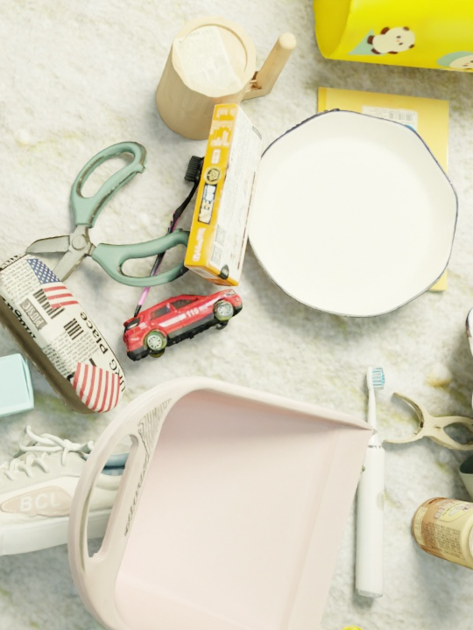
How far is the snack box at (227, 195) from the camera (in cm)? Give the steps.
Opposite edges: (240, 106), (208, 280)
Real size across the line of sight ≈ 16.3 cm
Size in pixels = √((240 − 208)² + (280 − 106)²) = 177 px
Focal length ≈ 800 px
Depth = focal length × real size ÷ size in pixels = 800 × 16.3 ÷ 177 = 73.7 cm
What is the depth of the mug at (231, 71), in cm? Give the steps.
Opposite edges: (231, 22), (191, 140)
Real size across the line of sight ≈ 12.0 cm
Size in pixels = √((231 − 191)² + (140 − 22)²) = 125 px
Depth = focal length × real size ÷ size in pixels = 800 × 12.0 ÷ 125 = 76.8 cm
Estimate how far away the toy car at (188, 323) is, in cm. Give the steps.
Opposite edges: (124, 344), (238, 294)
Real size across the line of sight ≈ 11.8 cm
Size in pixels = √((238 − 124)² + (344 − 294)²) = 124 px
Depth = focal length × real size ÷ size in pixels = 800 × 11.8 ÷ 124 = 76.1 cm
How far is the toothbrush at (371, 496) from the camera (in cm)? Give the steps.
Opposite edges: (372, 366), (368, 597)
Real size across the line of sight ≈ 22.5 cm
Size in pixels = √((372 − 368)² + (597 − 366)²) = 231 px
Depth = focal length × real size ÷ size in pixels = 800 × 22.5 ÷ 231 = 77.9 cm
